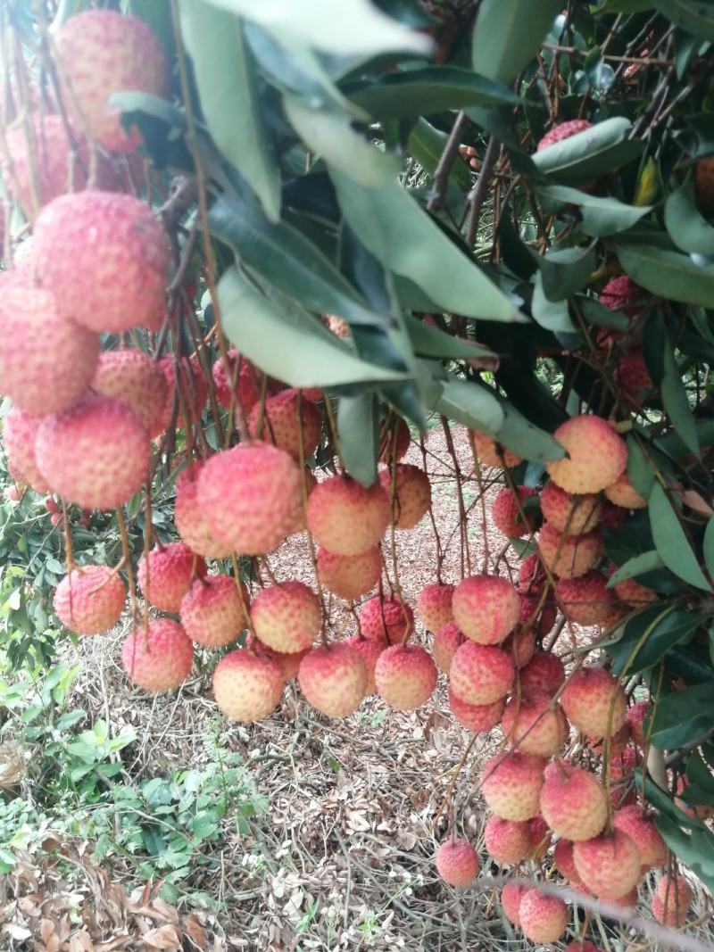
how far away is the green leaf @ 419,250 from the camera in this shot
The green leaf @ 419,250 sits about 25.8 cm away.
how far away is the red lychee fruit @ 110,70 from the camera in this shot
The red lychee fruit @ 110,70 sits about 26.3 cm away.
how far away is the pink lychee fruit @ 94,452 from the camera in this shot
The pink lychee fruit @ 94,452 sits about 27.6 cm away.
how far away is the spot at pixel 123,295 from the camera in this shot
The spot at pixel 123,295 sits about 25.6 cm away.
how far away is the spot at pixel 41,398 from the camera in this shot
The spot at pixel 41,398 sits about 26.7 cm away.
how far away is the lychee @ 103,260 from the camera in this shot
The lychee @ 103,260 sits about 25.4 cm away.
